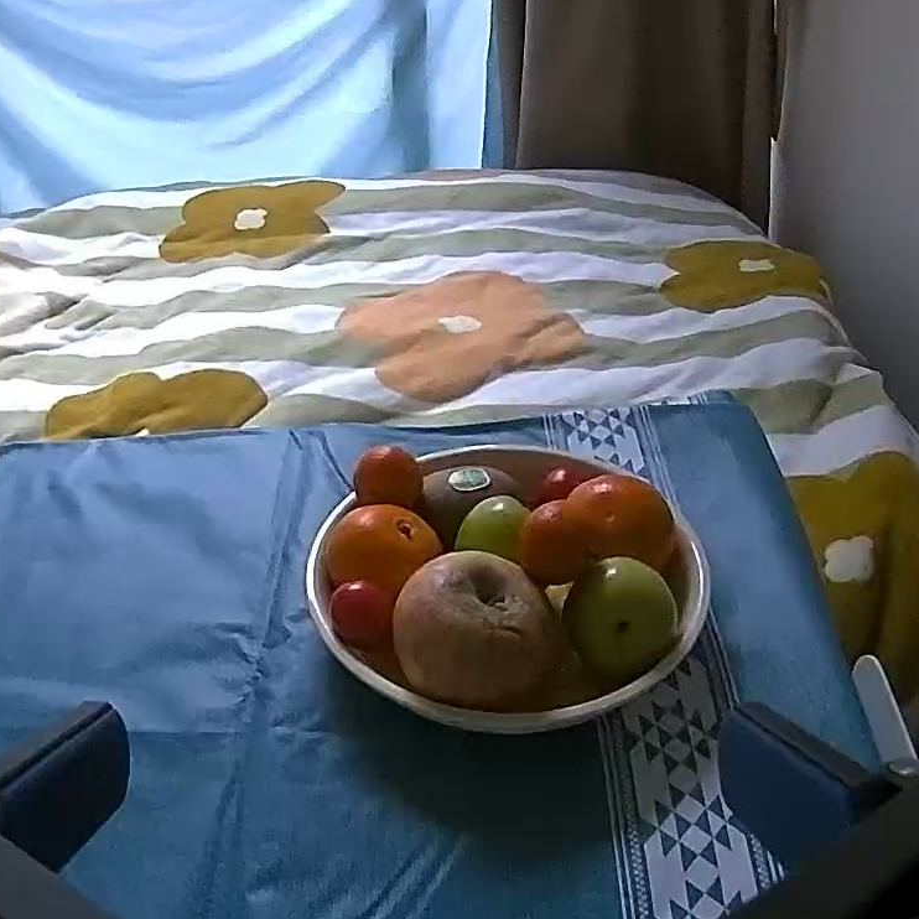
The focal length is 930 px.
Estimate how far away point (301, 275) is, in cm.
121.7
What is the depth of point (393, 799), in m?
0.39
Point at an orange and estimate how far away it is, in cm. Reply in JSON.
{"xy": [379, 544], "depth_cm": 44.3}
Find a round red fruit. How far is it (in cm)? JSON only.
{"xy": [358, 606], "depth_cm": 41.8}
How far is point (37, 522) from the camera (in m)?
0.55
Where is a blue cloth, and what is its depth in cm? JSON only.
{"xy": [269, 19], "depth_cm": 156.5}
